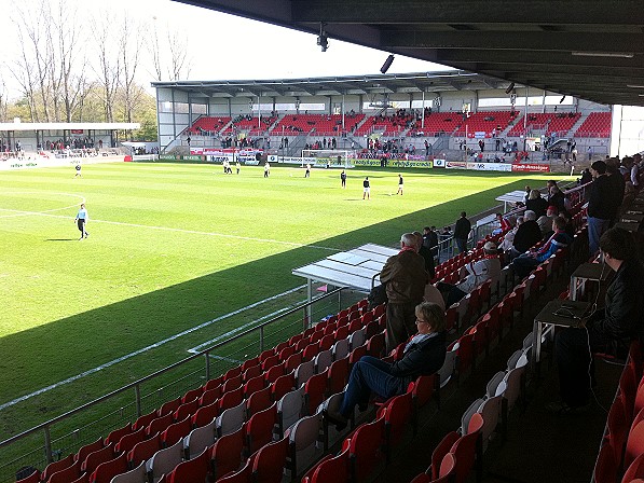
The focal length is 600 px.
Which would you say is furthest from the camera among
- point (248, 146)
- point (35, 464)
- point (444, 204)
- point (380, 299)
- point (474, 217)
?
point (248, 146)

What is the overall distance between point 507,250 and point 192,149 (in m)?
62.4

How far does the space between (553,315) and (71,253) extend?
17389 mm

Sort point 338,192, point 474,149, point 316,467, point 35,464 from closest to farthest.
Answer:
point 316,467 < point 35,464 < point 338,192 < point 474,149

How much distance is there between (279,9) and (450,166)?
1897 inches

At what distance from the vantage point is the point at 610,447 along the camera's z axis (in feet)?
11.6

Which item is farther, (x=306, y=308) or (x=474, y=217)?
(x=474, y=217)

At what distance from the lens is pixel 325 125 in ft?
223

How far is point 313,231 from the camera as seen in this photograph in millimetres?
22766

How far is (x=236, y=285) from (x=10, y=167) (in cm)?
4755

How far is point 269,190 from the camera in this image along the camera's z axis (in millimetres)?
36222

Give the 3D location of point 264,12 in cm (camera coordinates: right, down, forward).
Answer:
(-70, -281, 740)

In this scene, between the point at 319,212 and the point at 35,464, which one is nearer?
the point at 35,464

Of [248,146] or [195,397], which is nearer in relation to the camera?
[195,397]

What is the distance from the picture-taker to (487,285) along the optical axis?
9170 mm

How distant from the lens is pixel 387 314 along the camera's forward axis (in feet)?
23.8

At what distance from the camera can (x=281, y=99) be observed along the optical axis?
7307cm

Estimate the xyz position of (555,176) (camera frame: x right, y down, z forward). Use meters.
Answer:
(16.98, -4.75, 43.98)

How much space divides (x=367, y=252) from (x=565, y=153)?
1642 inches

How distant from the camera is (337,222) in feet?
81.0

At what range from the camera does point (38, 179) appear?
44268 millimetres

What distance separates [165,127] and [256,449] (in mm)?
71941

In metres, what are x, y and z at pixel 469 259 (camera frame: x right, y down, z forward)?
(3.15, 0.38, 12.88)
